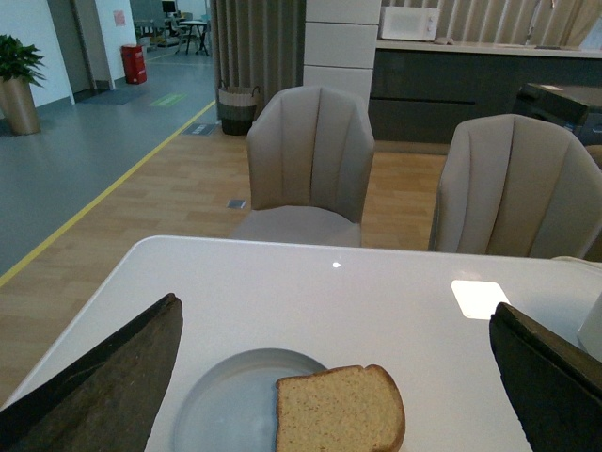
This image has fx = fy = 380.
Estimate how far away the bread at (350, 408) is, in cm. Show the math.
Actual size ≈ 14.4 cm
Endpoints: (277, 408), (403, 408)
Apparent size = 403 - 277 = 126 px
Depth = focal length * actual size / apparent size = 380 * 14.4 / 126 = 43.4 cm
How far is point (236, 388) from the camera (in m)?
0.479
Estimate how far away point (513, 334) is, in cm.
9.0
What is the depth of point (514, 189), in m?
1.105
